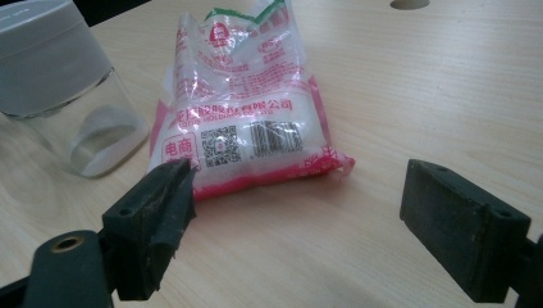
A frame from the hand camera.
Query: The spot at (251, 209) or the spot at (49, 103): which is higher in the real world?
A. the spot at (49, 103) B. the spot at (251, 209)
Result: A. the spot at (49, 103)
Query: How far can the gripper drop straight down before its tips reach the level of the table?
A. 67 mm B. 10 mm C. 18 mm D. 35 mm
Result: A. 67 mm
